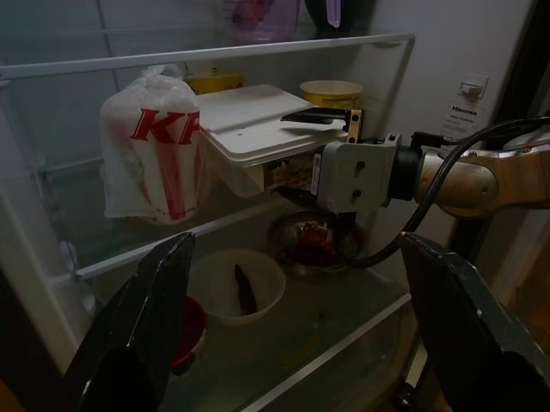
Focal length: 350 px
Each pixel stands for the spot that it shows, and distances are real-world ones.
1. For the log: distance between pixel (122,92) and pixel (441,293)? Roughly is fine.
The distance is about 0.34 m.
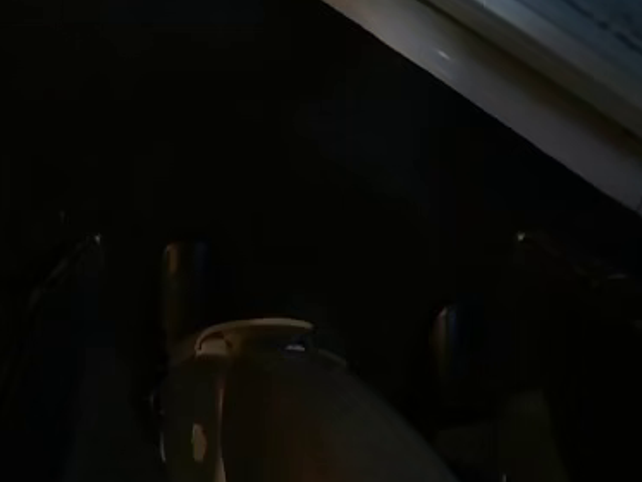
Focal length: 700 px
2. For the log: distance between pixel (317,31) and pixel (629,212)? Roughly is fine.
The distance is about 0.40 m.
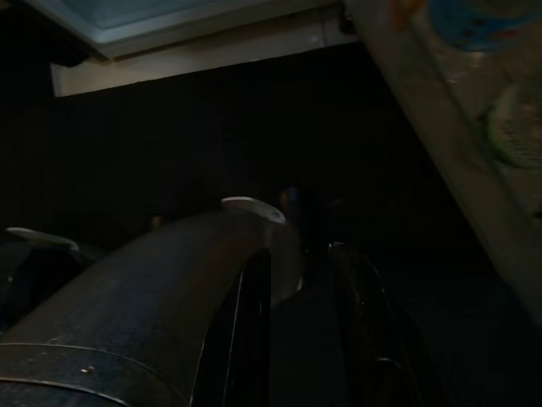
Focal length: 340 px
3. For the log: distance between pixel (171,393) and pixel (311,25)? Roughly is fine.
The distance is about 0.67 m.
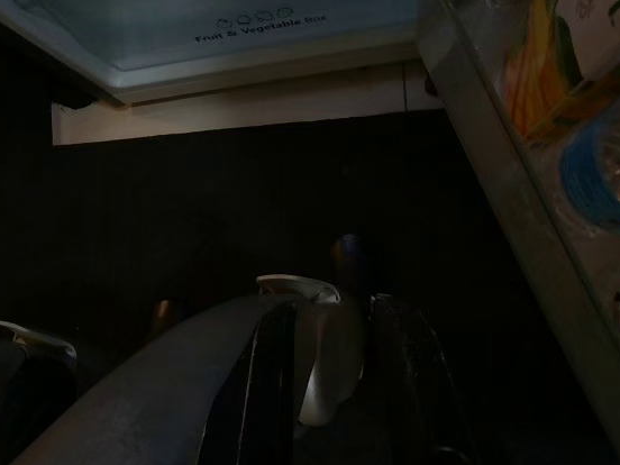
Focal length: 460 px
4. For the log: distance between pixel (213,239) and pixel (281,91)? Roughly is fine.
The distance is about 0.24 m.
